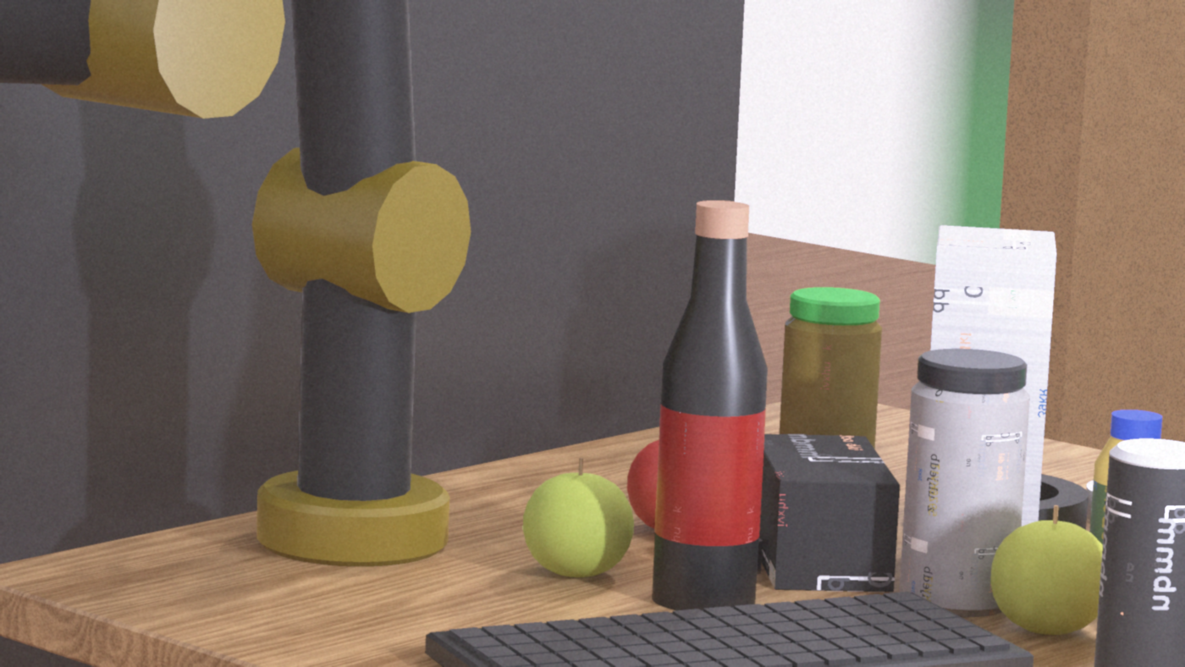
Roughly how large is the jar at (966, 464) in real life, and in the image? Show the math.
Real size ~ 15.2 cm
Edge pixels: (957, 614), (973, 349)
Size in pixels = sqrt((973 - 957)**2 + (614 - 349)**2) = 265 px
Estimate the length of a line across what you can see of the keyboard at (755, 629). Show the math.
Real size ~ 29.4 cm
Edge pixels: (449, 629), (983, 629)
Size in pixels = 983 - 449 = 534 px
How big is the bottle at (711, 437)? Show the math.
Real size ~ 23.2 cm
Edge pixels: (703, 607), (723, 201)
Size in pixels = sqrt((723 - 703)**2 + (607 - 201)**2) = 406 px
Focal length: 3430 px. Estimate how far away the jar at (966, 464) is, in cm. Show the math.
Depth = focal length * real size / size in pixels = 3430 * 15.2 / 265 = 196.7 cm
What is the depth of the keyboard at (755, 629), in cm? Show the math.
Depth = focal length * real size / size in pixels = 3430 * 29.4 / 534 = 188.8 cm
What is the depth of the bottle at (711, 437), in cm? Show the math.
Depth = focal length * real size / size in pixels = 3430 * 23.2 / 406 = 196.0 cm
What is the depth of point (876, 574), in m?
2.011
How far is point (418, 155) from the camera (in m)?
2.358
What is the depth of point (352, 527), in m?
2.012
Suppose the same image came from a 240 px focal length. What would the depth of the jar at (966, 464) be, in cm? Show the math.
Depth = focal length * real size / size in pixels = 240 * 15.2 / 265 = 13.8 cm
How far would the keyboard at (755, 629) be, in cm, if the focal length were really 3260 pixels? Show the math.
Depth = focal length * real size / size in pixels = 3260 * 29.4 / 534 = 179.5 cm
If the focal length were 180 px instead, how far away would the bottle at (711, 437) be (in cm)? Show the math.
Depth = focal length * real size / size in pixels = 180 * 23.2 / 406 = 10.3 cm
